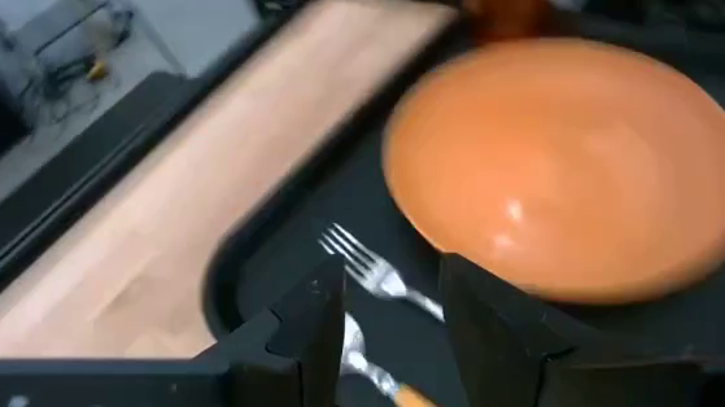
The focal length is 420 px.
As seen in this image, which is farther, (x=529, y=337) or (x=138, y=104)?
(x=138, y=104)

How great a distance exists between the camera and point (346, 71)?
0.49m

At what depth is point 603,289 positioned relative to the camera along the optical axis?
0.883ft

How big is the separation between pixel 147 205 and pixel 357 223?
223 mm

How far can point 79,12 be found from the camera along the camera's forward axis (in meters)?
2.51

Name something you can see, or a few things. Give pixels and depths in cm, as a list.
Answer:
- fork (359,266): 33.3 cm
- spoon (356,342): 29.6 cm

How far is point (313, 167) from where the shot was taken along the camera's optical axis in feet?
1.25

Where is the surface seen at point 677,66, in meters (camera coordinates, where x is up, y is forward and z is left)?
(0.125, 0.384, -0.287)

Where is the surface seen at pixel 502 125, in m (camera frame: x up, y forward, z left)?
(0.068, 0.367, -0.122)

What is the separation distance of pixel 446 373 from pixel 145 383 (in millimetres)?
270

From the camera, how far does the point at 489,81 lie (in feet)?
1.22

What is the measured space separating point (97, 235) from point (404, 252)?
305 millimetres

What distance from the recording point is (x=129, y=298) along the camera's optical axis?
35.8 cm

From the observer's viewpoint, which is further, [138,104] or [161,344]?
[138,104]

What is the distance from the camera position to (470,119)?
1.206 feet

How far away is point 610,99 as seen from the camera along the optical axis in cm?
34.8

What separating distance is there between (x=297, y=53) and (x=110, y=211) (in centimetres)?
28.4

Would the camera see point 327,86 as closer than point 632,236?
No
